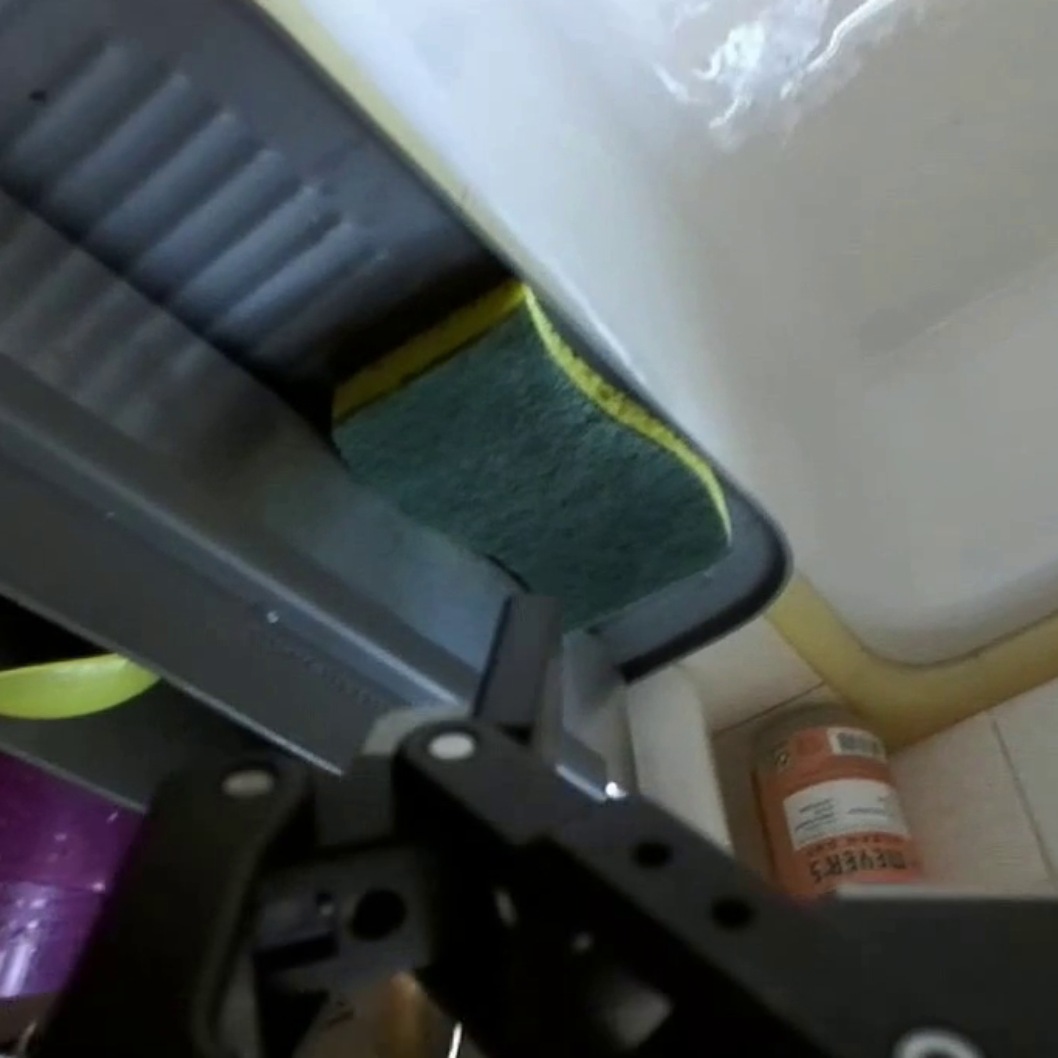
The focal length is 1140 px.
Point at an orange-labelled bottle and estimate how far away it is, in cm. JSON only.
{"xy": [841, 804], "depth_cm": 53.0}
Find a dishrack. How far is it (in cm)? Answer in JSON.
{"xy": [110, 539], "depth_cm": 25.1}
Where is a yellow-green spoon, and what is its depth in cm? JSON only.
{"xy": [56, 685], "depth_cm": 25.0}
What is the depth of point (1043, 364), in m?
0.638
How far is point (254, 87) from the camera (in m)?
0.274
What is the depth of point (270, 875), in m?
0.098
